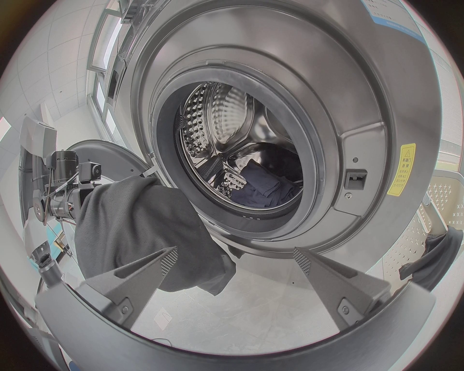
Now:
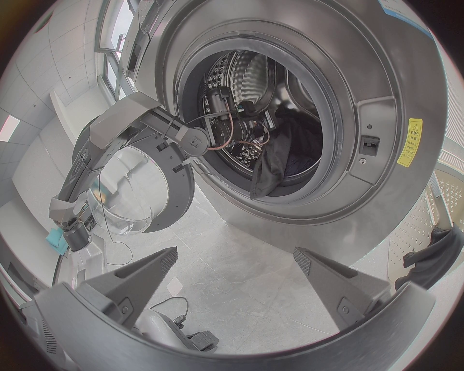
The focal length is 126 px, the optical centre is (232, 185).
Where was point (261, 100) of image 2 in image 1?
[240, 129]
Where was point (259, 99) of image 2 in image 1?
[239, 128]
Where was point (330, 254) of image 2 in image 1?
hidden
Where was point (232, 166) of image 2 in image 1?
[213, 199]
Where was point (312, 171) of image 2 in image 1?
[294, 203]
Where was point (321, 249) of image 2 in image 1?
hidden
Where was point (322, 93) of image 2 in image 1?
[301, 127]
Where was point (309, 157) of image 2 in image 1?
[291, 186]
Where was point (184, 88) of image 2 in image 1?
[158, 120]
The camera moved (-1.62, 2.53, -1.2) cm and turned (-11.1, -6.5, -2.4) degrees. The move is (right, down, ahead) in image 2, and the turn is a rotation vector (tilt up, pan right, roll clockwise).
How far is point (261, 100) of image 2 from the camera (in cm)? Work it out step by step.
Match in image 1: (240, 129)
Lens distortion: too large to triangulate
Depth ≈ 38.8 cm
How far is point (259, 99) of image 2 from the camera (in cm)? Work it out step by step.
Match in image 1: (239, 128)
Lens distortion: too large to triangulate
Depth ≈ 39.1 cm
